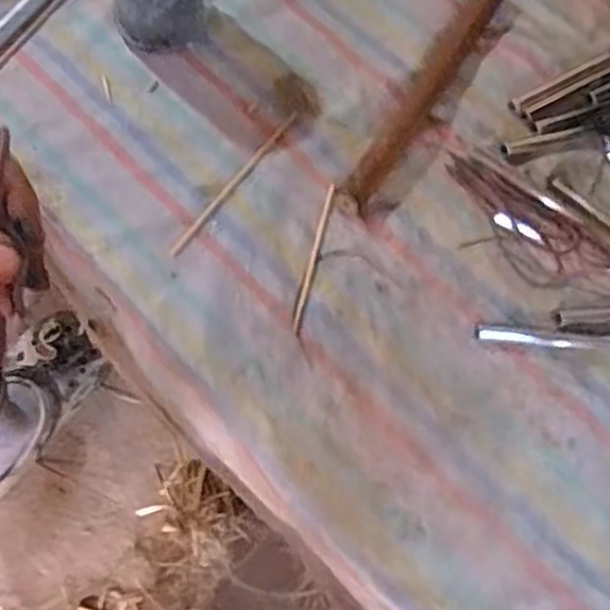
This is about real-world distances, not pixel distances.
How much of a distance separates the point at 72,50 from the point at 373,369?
0.29 m

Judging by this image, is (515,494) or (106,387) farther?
(106,387)

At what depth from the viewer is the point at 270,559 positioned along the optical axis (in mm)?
909

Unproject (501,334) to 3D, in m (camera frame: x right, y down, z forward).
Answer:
(0.108, 0.015, 0.493)

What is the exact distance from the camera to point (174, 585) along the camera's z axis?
904 millimetres

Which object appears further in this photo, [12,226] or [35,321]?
[35,321]

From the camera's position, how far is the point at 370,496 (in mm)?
454

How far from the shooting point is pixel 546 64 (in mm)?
561

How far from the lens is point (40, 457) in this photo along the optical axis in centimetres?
90.9

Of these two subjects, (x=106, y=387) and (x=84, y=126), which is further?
(x=106, y=387)

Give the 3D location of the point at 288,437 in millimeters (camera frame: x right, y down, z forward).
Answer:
(-13, 73, 454)

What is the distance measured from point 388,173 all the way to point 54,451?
59.9 centimetres

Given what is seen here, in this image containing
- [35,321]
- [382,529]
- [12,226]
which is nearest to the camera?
[12,226]

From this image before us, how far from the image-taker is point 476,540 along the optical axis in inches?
17.93

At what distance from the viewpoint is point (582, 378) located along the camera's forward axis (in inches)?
19.46

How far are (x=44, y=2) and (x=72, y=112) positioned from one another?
8.9cm

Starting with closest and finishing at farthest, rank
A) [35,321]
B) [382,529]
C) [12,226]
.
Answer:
[12,226]
[382,529]
[35,321]

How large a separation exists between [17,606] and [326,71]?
698mm

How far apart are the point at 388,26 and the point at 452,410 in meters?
0.27

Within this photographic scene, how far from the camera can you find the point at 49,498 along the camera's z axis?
35.60 inches

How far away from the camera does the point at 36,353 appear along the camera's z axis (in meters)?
0.91

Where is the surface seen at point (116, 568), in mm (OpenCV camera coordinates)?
(-224, 305, 909)

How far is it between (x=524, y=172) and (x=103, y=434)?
0.63 metres
